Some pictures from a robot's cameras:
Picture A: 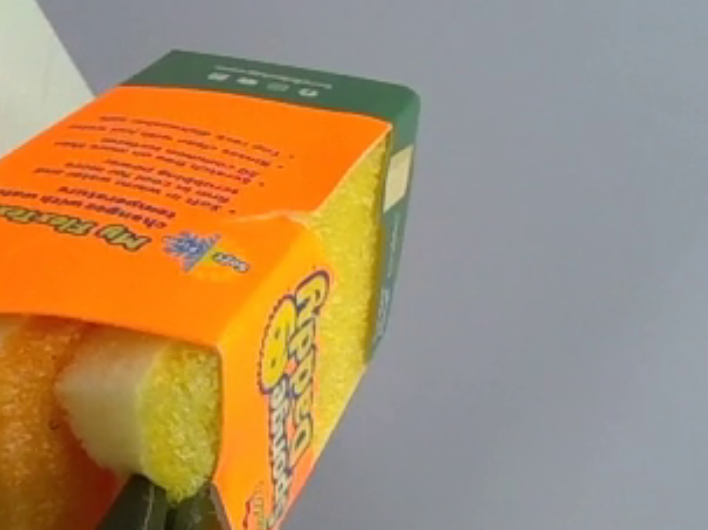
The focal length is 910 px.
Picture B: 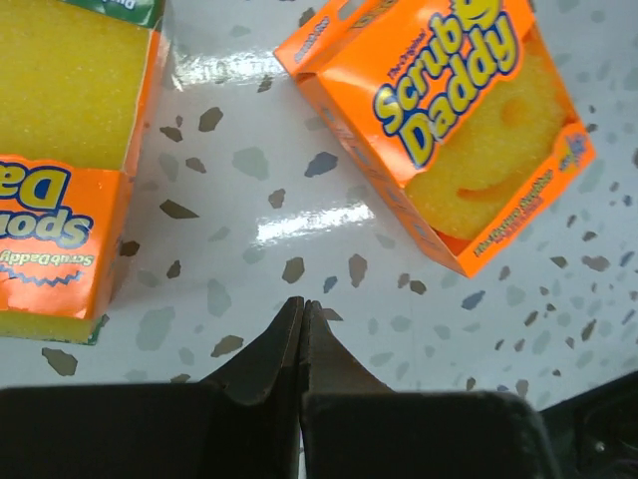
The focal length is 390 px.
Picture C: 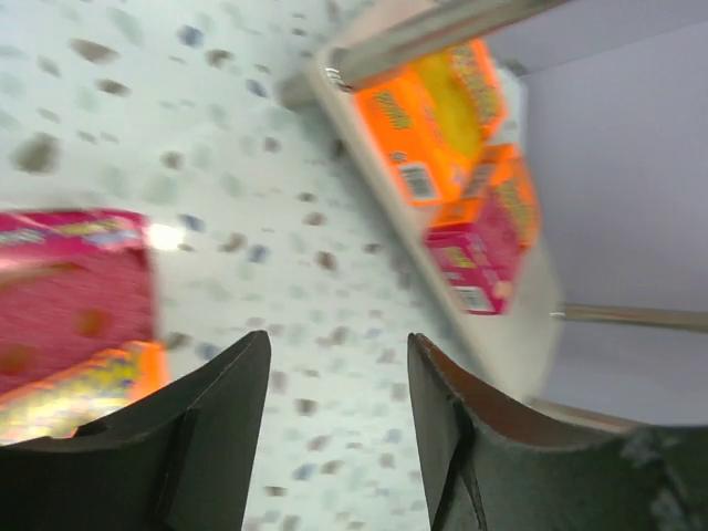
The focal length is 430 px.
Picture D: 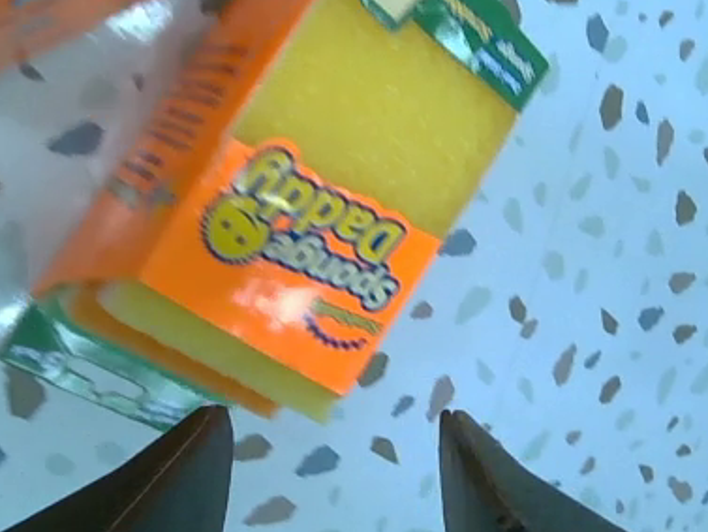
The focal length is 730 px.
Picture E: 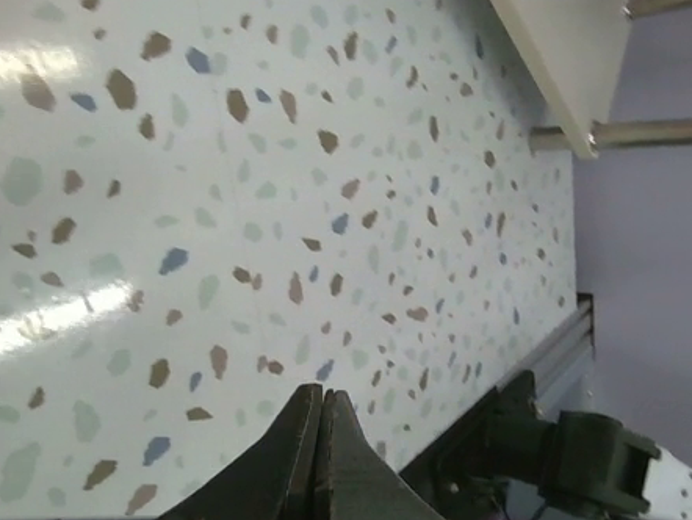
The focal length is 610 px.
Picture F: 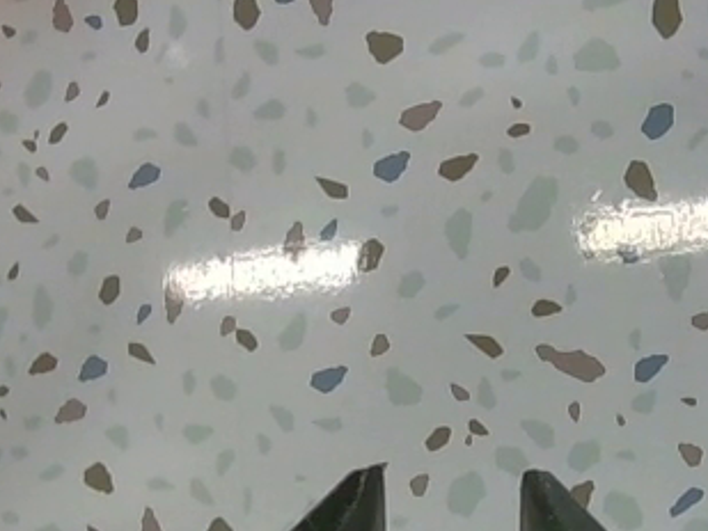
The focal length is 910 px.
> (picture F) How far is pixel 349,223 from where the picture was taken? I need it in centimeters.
Estimated at 43.2 cm.
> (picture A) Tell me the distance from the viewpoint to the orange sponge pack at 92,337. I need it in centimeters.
It's roughly 13.2 cm from the lens.
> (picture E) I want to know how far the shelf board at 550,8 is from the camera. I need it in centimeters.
Estimated at 50.6 cm.
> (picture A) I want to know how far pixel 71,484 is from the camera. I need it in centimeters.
I'd estimate 12.9 cm.
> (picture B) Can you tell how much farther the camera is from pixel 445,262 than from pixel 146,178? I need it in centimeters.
Approximately 4.0 cm.
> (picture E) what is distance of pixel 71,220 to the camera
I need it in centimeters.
Somewhere near 28.6 cm.
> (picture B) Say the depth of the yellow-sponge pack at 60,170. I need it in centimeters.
It's roughly 11.6 cm from the lens.
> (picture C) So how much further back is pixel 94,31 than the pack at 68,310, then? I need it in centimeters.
by 4.2 cm
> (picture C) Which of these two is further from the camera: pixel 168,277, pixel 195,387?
Pixel 168,277 is more distant.
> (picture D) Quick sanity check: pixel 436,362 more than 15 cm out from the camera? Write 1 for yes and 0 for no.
1
